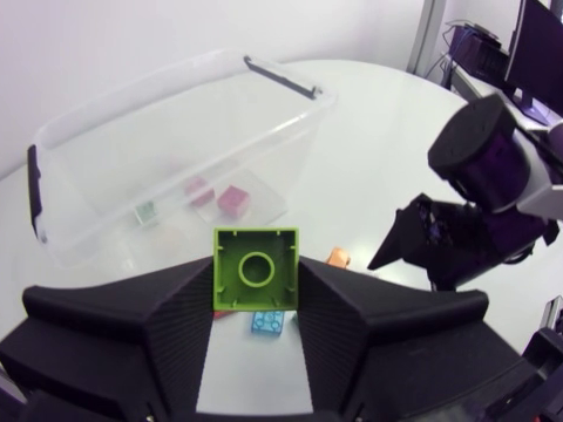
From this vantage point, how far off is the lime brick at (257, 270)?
about 0.101 m
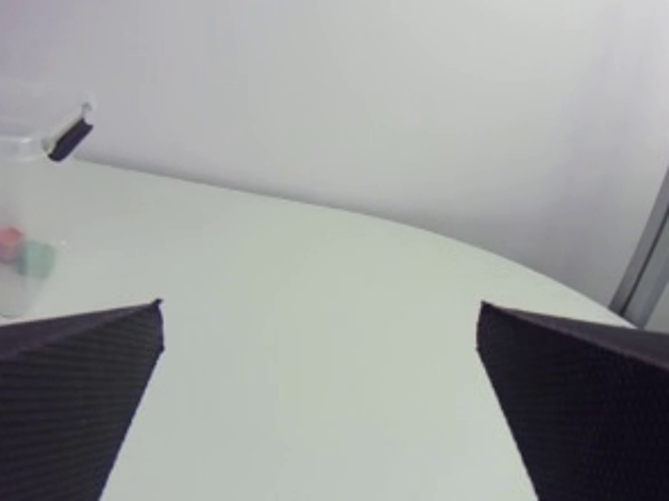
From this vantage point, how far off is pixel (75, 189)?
about 0.658 m
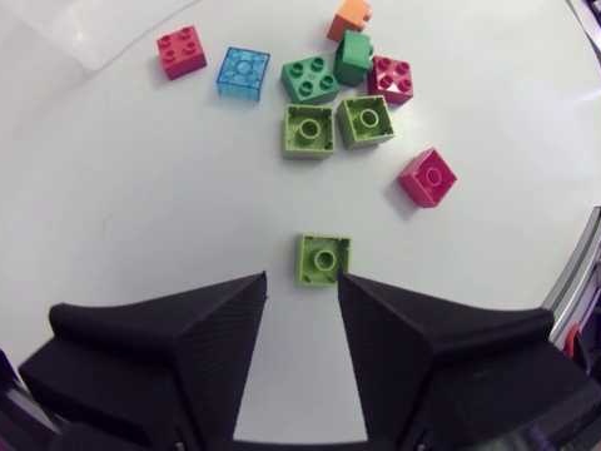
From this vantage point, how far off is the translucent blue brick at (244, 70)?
about 0.171 m
